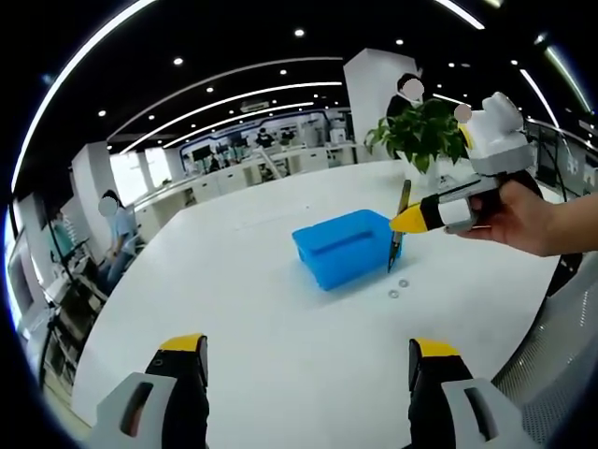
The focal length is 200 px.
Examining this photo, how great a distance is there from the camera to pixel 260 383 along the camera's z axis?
175mm

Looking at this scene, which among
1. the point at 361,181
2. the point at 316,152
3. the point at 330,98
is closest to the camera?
the point at 361,181

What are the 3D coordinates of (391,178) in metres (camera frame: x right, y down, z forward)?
(0.344, -0.272, 0.754)

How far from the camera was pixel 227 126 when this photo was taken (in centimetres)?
436.1

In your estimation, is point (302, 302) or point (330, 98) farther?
point (330, 98)

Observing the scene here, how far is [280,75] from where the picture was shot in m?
2.940

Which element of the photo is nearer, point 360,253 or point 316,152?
point 360,253

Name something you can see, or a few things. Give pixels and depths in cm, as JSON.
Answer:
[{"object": "tweezers", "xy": [403, 198], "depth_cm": 20.0}]

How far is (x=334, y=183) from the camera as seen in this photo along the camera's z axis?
78.4cm

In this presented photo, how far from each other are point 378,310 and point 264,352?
0.157 meters

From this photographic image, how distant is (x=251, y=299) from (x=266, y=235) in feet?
0.708

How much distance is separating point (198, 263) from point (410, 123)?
2.487ft

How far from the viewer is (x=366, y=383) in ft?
0.521

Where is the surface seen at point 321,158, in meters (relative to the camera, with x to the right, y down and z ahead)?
(0.174, -1.192, 2.625)

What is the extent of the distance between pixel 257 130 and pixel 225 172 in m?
2.947

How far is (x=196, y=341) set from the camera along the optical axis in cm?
8.3

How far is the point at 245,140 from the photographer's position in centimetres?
454.0

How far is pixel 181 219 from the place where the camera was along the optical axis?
2.645 feet
